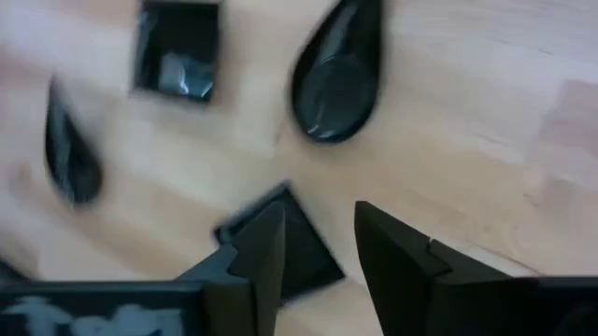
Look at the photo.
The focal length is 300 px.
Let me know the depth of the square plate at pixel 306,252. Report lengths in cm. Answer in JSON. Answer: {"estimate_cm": 17.7}
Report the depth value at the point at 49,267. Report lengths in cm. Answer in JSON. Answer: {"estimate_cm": 26.8}
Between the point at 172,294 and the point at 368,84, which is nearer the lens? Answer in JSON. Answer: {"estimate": "point at 172,294"}
